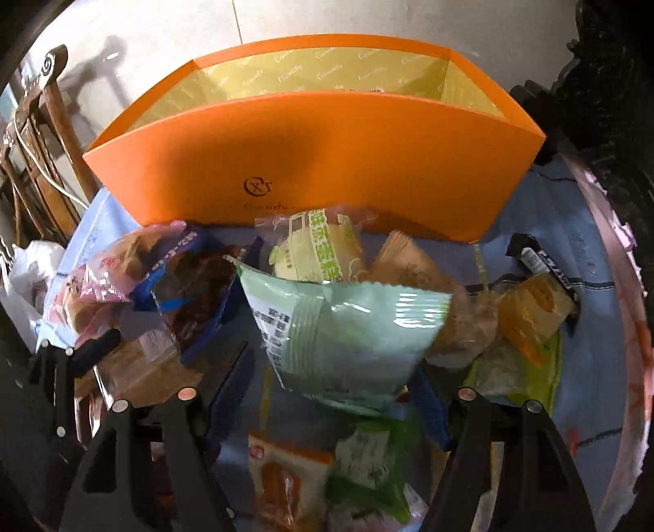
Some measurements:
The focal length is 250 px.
1. Is the pale green bag at [348, 327] nearer to the point the photo was taken from than pixel [361, 262]?
Yep
2. Find a yellow packet. Give the pixel, then the depth in millimeters.
[531, 311], 112 mm
3. Can you see an orange box?
Yep
4. What's the camera's distance to pixel [157, 462] in millimeters?
90 mm
5. I'd like the distance from the camera to pixel [293, 486]. Report lengths in millimeters.
92 mm
